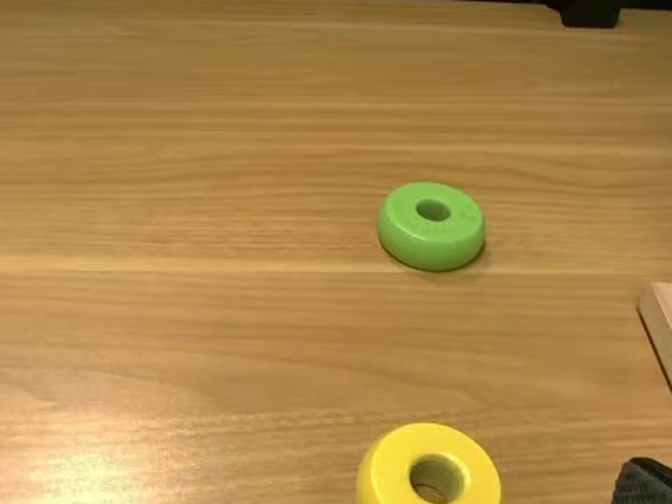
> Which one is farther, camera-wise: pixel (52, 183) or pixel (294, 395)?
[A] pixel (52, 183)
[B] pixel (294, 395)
[A]
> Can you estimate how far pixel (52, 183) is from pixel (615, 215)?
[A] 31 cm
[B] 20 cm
[A]
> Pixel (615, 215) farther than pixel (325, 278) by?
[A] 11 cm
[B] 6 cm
[B]
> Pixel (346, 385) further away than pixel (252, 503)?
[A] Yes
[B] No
[A]
